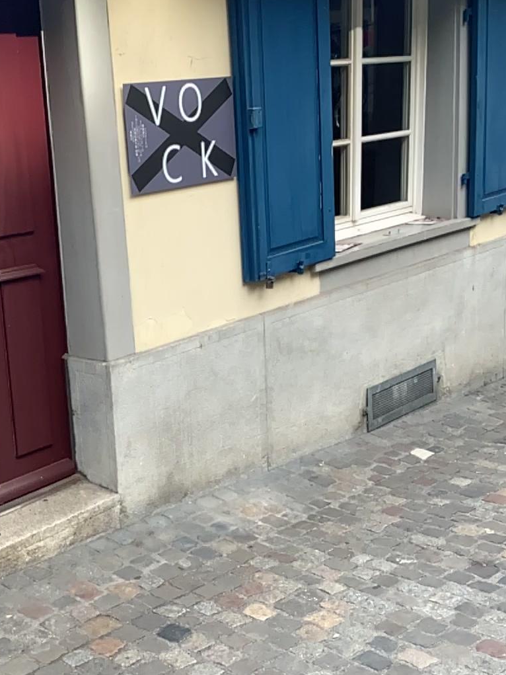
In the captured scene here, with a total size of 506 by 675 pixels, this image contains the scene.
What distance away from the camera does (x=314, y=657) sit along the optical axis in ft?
9.85

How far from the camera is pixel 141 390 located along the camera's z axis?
154 inches

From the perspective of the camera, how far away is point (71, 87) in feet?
12.1

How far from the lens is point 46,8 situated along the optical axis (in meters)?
3.61

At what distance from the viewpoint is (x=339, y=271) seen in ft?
16.0

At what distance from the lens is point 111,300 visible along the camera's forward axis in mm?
3761

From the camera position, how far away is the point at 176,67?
3.90 meters

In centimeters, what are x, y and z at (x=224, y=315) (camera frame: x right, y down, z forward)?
(-11, -9, 427)

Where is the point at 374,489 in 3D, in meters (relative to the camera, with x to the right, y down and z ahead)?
(0.50, 0.63, 4.41)

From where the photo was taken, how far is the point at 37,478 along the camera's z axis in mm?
3868

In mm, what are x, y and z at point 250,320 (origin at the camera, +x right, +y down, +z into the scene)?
(-13, -69, 4384)

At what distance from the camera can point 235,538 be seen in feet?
12.6
